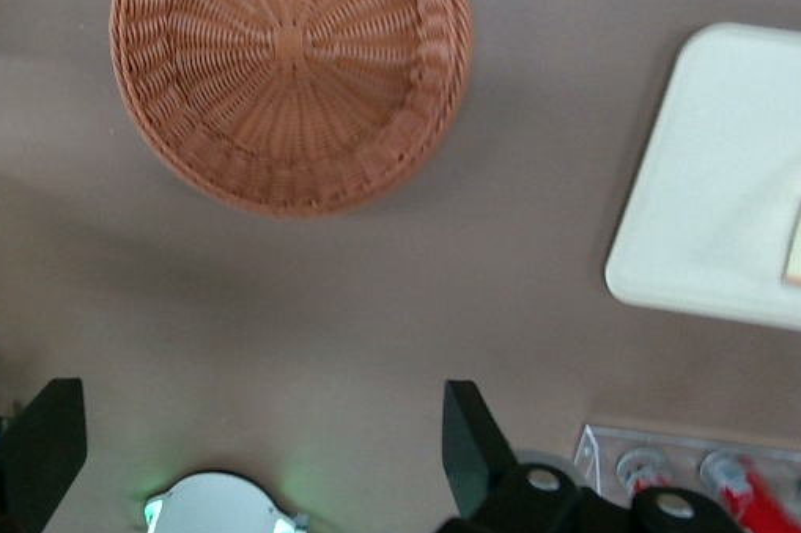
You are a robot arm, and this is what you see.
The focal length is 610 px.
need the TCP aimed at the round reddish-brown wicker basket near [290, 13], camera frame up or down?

up

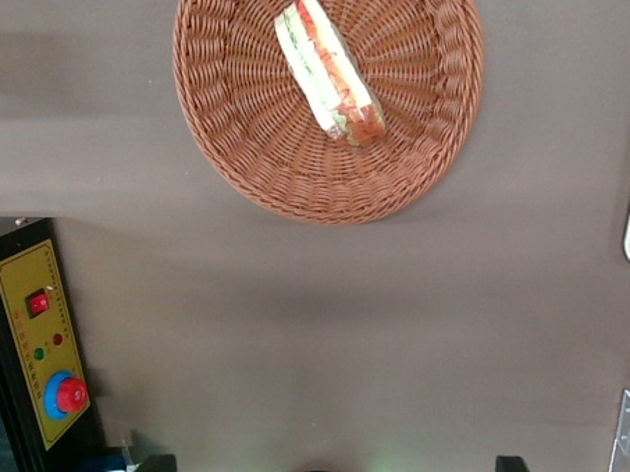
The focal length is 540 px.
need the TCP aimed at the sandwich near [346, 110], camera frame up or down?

up

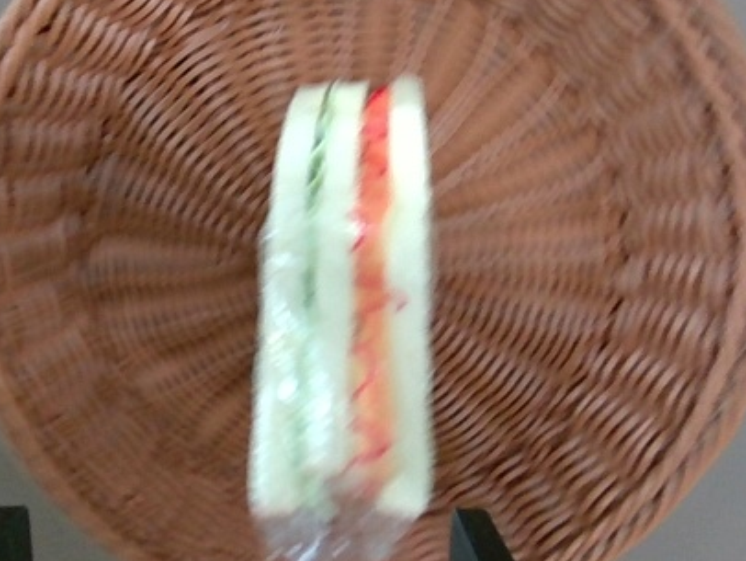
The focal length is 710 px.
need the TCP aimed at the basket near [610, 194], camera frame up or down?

up

